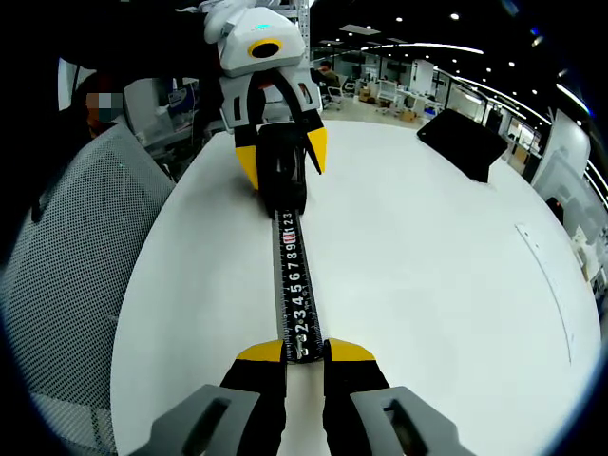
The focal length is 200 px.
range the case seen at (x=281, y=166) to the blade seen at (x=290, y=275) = 104 mm
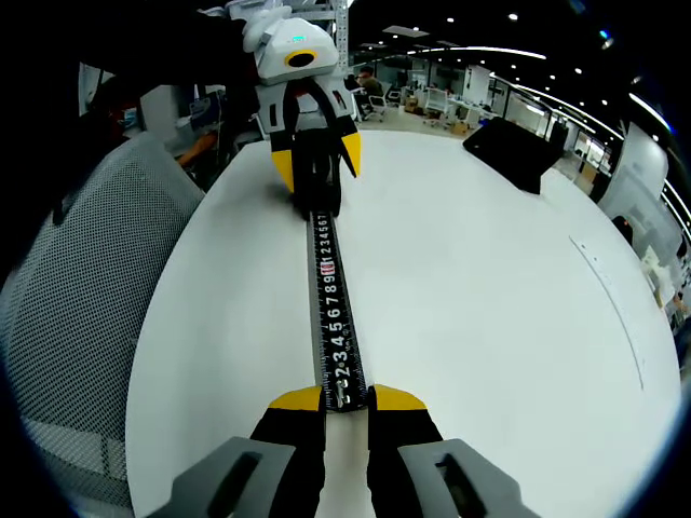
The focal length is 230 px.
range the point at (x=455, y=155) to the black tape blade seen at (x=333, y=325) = 433 mm
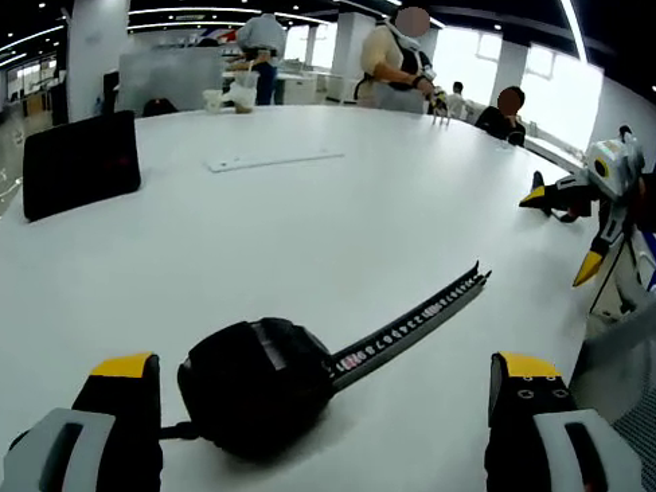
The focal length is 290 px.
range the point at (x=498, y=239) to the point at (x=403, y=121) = 952 mm
